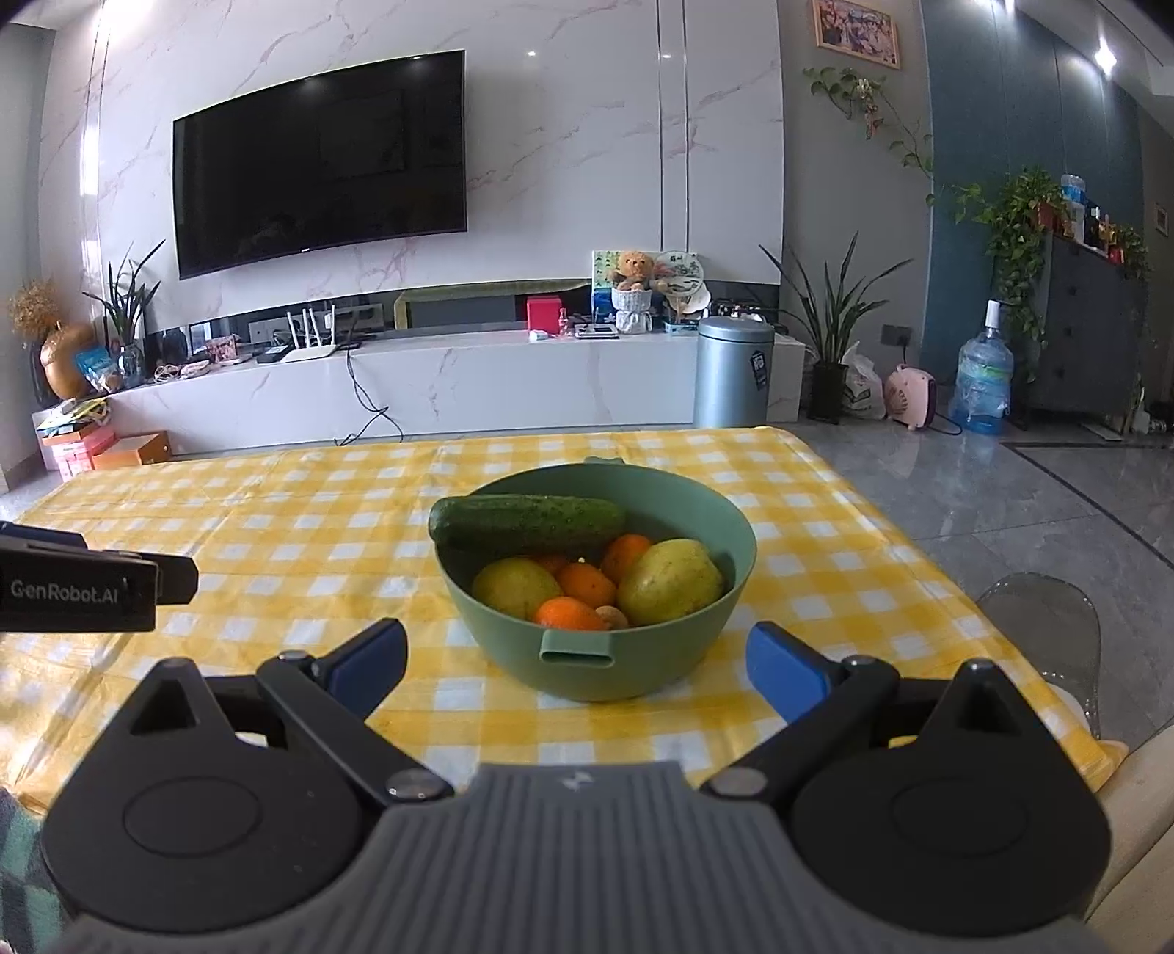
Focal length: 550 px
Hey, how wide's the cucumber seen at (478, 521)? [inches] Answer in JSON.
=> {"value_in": 1.4}
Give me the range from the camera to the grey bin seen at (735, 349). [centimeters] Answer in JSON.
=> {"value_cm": 159.2}
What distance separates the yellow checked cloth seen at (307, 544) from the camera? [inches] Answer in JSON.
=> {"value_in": 18.7}
